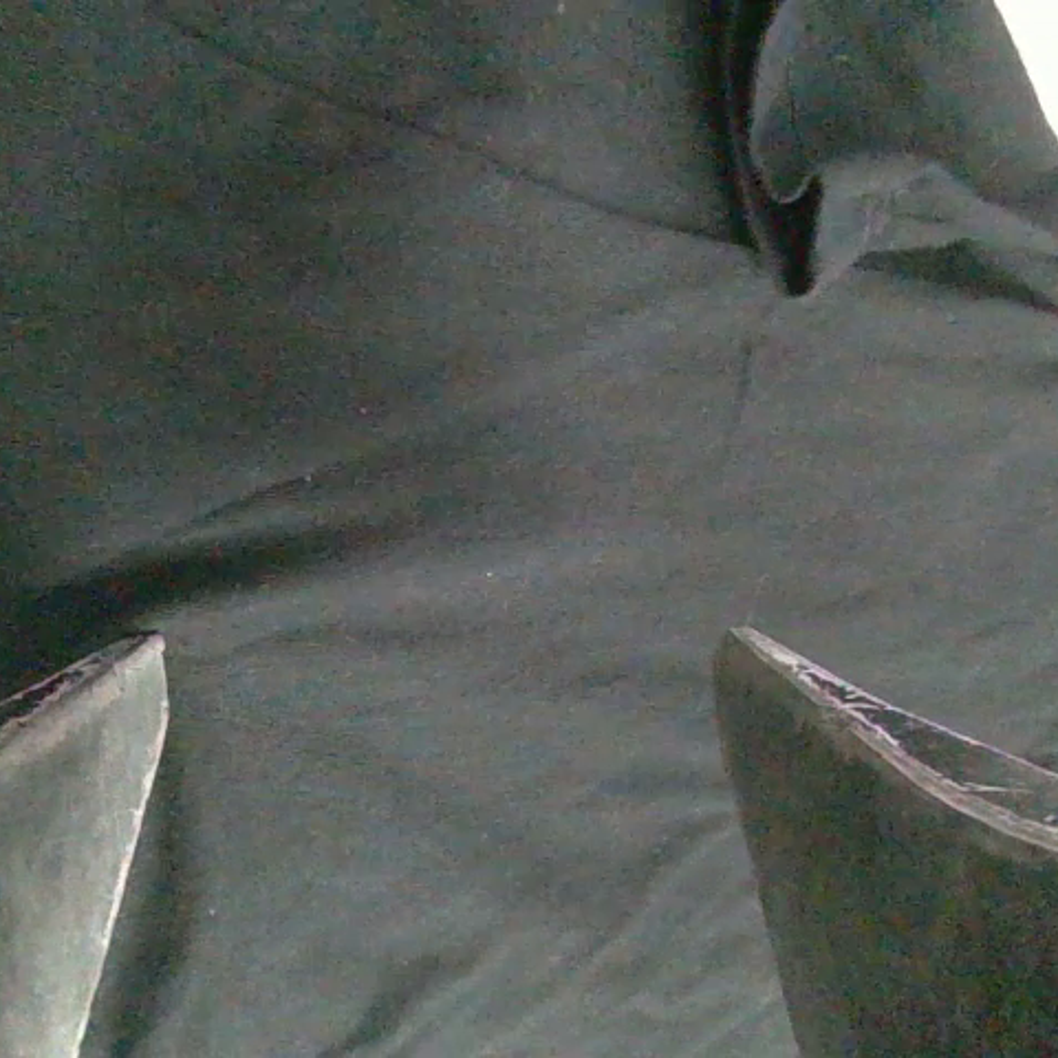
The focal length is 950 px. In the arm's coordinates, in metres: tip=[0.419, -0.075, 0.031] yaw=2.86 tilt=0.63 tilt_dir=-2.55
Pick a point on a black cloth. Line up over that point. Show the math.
Black cloth: pixel (437, 351)
Going straight down, the gripper lands at: (372, 587)
Offset right in the image ~ 0.012 m
Offset up in the image ~ 0.041 m
Image right, in the arm's axes = (cos(yaw), sin(yaw)) = (cos(2.86), sin(2.86)) = (-0.961, 0.278)
Image up, in the arm's axes = (-sin(yaw), cos(yaw)) = (-0.278, -0.961)
Move = offset right * image right + offset up * image up = 0.012 * (-0.961, 0.278) + 0.041 * (-0.278, -0.961) = (-0.023, -0.036) m
Goal = tip + move = (0.419, -0.075) + (-0.023, -0.036) = (0.396, -0.111) m
Distance to move = sqrt((-0.023)**2 + (-0.036)**2) = 0.043 m
Lined up already (within 0.02 m)? 0.043 >= 0.02, so no
